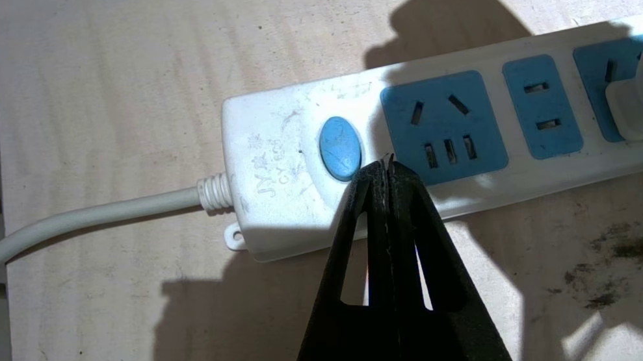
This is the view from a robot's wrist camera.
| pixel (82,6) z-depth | 7 inches |
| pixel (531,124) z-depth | 6 inches |
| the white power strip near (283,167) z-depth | 6 inches |
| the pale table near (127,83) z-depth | 7 inches |
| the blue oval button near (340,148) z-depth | 6 inches |
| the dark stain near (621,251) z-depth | 6 inches |
